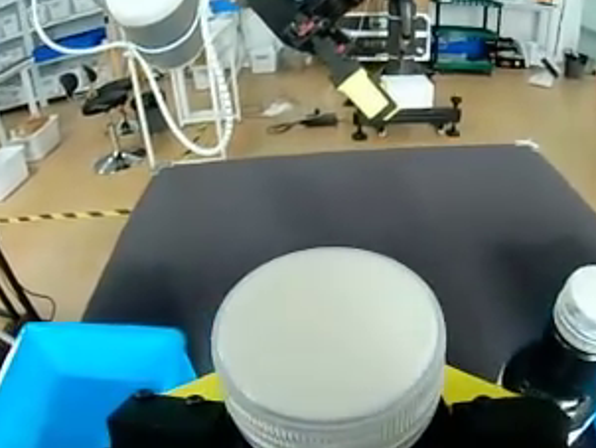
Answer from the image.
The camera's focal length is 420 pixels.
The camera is 31.4 cm above the table.
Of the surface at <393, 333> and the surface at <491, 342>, the surface at <491, 342> is lower.
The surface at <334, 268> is 25.7 cm above the table.
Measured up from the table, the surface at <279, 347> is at 25.4 cm.
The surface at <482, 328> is 0.0 cm above the table.
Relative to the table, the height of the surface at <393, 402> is 25.3 cm.
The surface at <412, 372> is 25.4 cm above the table.
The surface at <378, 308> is 25.6 cm above the table.
